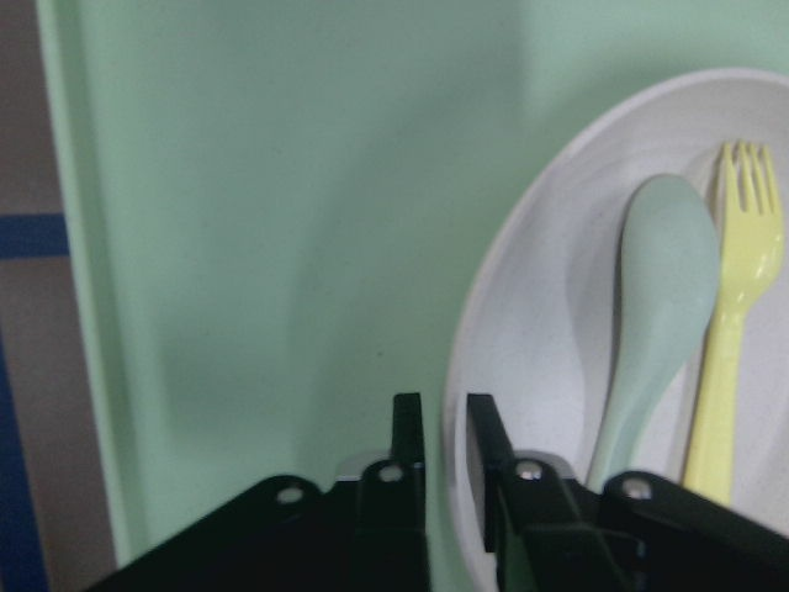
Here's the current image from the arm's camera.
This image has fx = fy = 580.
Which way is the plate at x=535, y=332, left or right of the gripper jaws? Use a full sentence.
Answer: The side of the gripper that the plate at x=535, y=332 is on is the right.
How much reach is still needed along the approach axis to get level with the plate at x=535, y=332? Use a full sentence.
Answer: Only counting the approach direction, the plate at x=535, y=332 is forward of the fingertip plane by 1.8 centimeters.
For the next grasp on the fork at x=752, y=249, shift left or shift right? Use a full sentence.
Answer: To bring the tool in line with the fork at x=752, y=249, nudge it right.
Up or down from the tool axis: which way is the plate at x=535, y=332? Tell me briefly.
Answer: You'd move up.
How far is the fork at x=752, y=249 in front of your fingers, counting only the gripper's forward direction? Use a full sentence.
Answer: For the fingertips to be even with the fork at x=752, y=249, the arm must advance 3.9 centimeters.
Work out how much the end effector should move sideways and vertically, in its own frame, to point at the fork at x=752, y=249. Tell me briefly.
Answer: You'd move 10.0 centimeters to the right and 4.6 centimeters up.
